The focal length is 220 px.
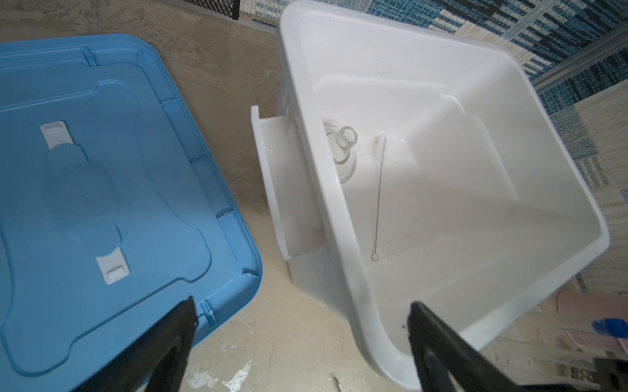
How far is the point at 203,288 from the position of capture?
0.228 meters

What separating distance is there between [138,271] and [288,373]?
18.4 centimetres

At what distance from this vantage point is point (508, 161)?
28.8cm

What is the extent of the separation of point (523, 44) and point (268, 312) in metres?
0.751

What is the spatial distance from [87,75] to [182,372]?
1.047 ft

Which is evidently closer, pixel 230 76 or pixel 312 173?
pixel 312 173

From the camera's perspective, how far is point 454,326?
13.1cm

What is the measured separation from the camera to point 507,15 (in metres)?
0.440

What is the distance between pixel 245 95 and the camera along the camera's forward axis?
0.323 meters

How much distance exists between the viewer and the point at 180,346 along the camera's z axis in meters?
0.079

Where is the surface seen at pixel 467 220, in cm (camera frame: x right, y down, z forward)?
(25.4, 4.4, 33.5)

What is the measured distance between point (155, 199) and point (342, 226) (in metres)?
0.215

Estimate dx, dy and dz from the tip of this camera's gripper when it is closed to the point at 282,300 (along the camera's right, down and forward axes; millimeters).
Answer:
(-21, 71, 163)

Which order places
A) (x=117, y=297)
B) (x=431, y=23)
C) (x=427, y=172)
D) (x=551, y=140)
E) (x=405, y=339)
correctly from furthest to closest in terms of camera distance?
(x=431, y=23)
(x=427, y=172)
(x=551, y=140)
(x=117, y=297)
(x=405, y=339)

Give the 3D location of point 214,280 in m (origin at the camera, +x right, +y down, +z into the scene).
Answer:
(-0.093, 0.091, 0.233)

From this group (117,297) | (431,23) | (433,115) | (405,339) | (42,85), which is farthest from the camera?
(431,23)

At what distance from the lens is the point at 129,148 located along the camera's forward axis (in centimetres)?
24.2

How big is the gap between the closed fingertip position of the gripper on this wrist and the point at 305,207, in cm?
5.7

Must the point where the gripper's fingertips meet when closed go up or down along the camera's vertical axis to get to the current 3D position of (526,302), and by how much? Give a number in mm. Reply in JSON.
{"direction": "down", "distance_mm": 22}

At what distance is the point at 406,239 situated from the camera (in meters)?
0.343

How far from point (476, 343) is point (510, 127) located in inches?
11.08

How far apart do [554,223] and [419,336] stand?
295mm

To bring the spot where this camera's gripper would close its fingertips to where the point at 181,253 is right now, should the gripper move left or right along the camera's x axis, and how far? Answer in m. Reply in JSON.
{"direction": "left", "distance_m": 0.125}

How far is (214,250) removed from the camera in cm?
24.1

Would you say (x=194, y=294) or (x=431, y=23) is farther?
(x=431, y=23)

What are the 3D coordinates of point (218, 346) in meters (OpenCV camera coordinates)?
(-0.085, 0.149, 0.223)

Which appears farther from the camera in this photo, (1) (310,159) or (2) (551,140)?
(2) (551,140)
